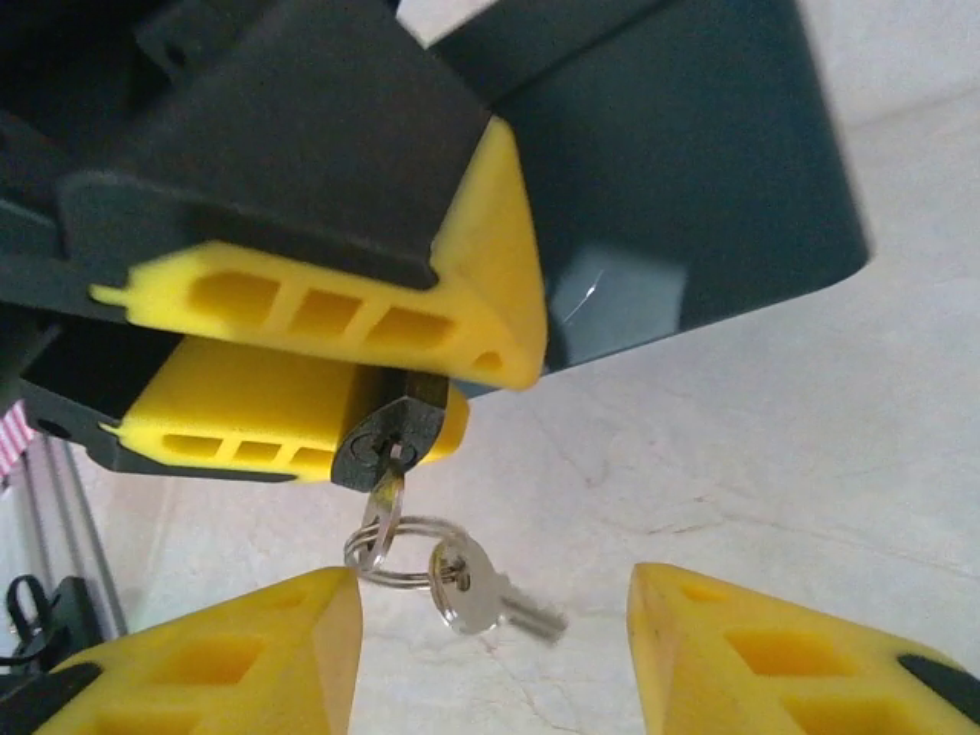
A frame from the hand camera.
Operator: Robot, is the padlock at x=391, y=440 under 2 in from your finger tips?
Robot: yes
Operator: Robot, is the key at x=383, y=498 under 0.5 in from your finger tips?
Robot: no
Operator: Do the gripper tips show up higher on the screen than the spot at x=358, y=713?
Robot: yes
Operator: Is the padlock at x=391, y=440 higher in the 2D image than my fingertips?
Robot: yes
